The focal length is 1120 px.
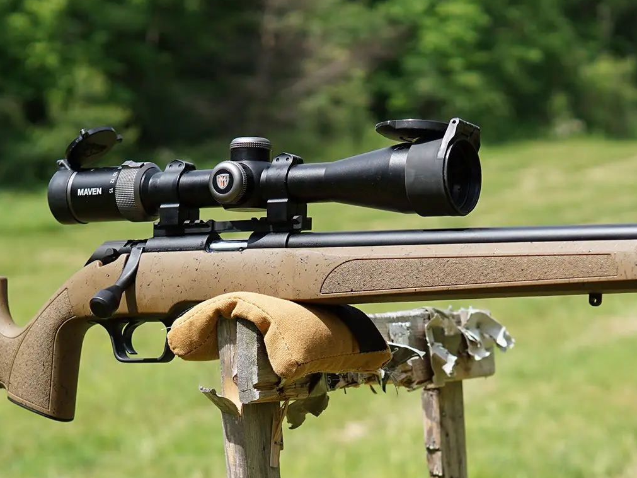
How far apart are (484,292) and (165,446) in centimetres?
499

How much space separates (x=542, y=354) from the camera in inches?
401

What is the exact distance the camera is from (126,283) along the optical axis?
326 centimetres

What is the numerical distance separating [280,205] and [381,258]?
0.37 meters

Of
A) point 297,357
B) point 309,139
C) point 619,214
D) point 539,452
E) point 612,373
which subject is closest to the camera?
point 297,357

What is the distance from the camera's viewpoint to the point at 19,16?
34.9 meters

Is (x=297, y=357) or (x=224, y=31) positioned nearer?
(x=297, y=357)

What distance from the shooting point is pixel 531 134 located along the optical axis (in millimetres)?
46964

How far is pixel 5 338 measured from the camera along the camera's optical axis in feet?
11.9

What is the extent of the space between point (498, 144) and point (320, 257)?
137 ft

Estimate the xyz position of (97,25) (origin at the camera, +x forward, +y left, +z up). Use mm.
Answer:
(36984, 7055, 6841)

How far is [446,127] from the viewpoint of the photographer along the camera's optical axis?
2918mm

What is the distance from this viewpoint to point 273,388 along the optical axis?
2.90 meters

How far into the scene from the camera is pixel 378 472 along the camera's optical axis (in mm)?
6206

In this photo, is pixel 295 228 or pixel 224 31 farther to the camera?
pixel 224 31

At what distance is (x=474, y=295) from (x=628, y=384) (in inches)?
246

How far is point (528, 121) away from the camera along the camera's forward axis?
49.5m

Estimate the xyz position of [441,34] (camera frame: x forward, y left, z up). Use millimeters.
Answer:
(45158, -4963, 8197)

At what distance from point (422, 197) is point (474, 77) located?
42921 millimetres

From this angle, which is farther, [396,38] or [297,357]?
[396,38]

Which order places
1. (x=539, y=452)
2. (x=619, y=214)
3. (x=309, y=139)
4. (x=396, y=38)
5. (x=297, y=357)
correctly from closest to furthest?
(x=297, y=357), (x=539, y=452), (x=619, y=214), (x=309, y=139), (x=396, y=38)

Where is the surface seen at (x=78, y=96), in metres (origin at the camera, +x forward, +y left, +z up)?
(33.49, 6.97, 4.15)

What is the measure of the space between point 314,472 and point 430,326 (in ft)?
10.0
